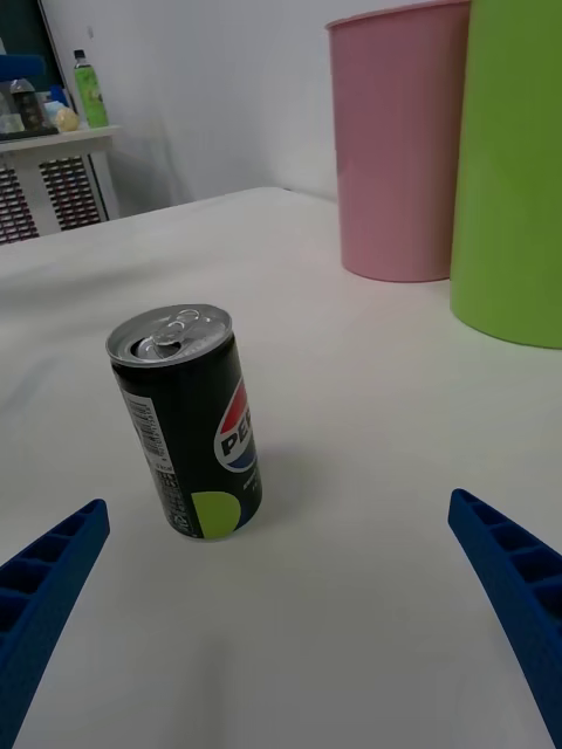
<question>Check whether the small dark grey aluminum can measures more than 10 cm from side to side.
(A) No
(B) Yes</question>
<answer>A</answer>
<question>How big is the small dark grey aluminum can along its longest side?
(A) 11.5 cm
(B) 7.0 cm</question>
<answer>A</answer>
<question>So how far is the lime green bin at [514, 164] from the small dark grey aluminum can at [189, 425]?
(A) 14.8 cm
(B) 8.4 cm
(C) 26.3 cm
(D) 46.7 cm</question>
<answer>C</answer>
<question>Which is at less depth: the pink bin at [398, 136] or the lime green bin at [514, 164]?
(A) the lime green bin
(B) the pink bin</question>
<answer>A</answer>
